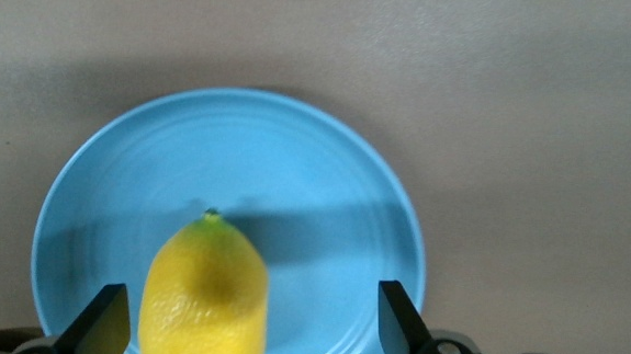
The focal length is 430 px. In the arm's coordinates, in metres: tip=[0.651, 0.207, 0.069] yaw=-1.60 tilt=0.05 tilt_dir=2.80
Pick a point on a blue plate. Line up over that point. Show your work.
Blue plate: pixel (313, 186)
Going straight down, the gripper lands at: (259, 247)
Gap right in the picture ≈ 0.026 m
Gap up in the picture ≈ 0.021 m
Picture right, in the arm's axes = (cos(yaw), sin(yaw)) = (cos(-1.60), sin(-1.60)) = (-0.029, -1.000)
Picture up, in the arm's axes = (-sin(yaw), cos(yaw)) = (1.000, -0.029)
Move = gap right · picture right + gap up · picture up = 0.026 · (-0.029, -1.000) + 0.021 · (1.000, -0.029) = (0.020, -0.027) m
New position = tip + move = (0.651, 0.207) + (0.020, -0.027) = (0.671, 0.180) m
Distance to move = √(0.020² + (-0.027)²) = 0.034 m
Lined up to begin with (within 0.02 m)? 0.034 ≥ 0.02, so no
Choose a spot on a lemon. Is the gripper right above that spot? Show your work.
Lemon: pixel (204, 306)
Going straight down, the gripper lands at: (259, 247)
Gap right in the picture ≈ -0.022 m
Gap up in the picture ≈ -0.013 m
Picture right, in the arm's axes = (cos(yaw), sin(yaw)) = (cos(-1.60), sin(-1.60)) = (-0.029, -1.000)
Picture up, in the arm's axes = (-sin(yaw), cos(yaw)) = (1.000, -0.029)
Move = gap right · picture right + gap up · picture up = -0.022 · (-0.029, -1.000) + (-0.013) · (1.000, -0.029) = (-0.012, 0.022) m
New position = tip + move = (0.651, 0.207) + (-0.012, 0.022) = (0.639, 0.229) m
Distance to move = √((-0.012)² + 0.022²) = 0.025 m
Lined up (within 0.02 m)? 0.025 ≥ 0.02, so no
